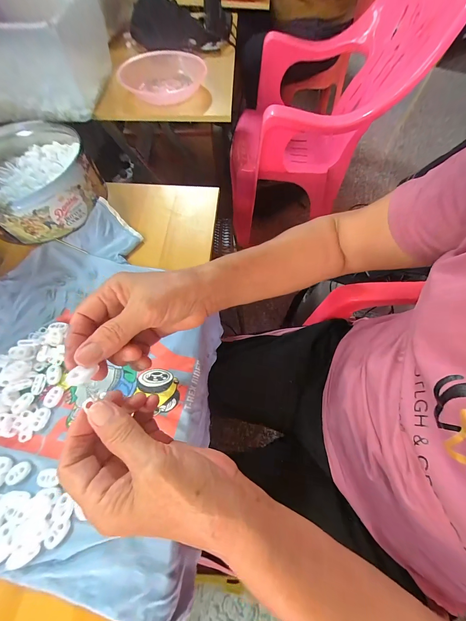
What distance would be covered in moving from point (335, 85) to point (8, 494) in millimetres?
1566

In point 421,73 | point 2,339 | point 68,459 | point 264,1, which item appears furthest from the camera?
point 264,1

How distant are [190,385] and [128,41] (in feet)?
3.265

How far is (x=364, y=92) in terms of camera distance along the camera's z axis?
718 mm

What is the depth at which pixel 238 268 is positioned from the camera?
0.835ft

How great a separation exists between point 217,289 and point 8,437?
0.266 meters

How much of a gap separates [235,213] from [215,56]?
0.447 metres

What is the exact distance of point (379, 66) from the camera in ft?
2.223

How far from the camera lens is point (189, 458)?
166 mm

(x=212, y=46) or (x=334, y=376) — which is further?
(x=212, y=46)

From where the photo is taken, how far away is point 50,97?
491 mm

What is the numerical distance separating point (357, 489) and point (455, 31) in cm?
80.2

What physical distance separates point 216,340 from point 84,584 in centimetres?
28.7

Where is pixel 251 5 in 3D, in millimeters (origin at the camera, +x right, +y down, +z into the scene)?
(69, -1122, 903)

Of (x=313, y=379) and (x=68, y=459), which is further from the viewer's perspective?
(x=313, y=379)

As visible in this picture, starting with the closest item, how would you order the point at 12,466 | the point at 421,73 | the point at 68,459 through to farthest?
1. the point at 68,459
2. the point at 12,466
3. the point at 421,73

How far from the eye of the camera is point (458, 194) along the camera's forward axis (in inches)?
7.79

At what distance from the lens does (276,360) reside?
1.364 ft

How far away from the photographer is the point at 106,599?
204 millimetres

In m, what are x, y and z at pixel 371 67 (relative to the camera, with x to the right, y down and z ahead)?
(0.390, -0.687, 0.692)

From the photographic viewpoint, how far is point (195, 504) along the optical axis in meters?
0.149

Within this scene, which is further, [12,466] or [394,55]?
[394,55]

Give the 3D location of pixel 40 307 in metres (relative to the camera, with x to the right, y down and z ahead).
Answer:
(-0.255, -0.004, 0.324)
